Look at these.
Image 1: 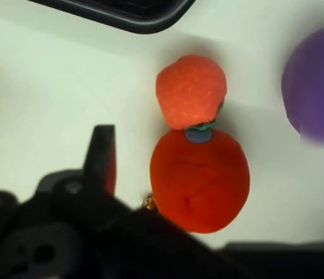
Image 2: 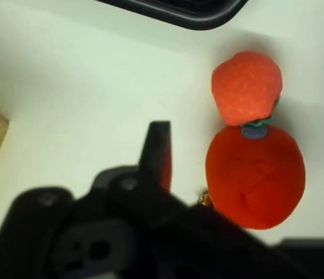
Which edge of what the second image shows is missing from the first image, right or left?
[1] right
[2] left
2
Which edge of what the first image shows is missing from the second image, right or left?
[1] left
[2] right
2
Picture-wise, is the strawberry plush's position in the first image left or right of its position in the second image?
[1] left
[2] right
1
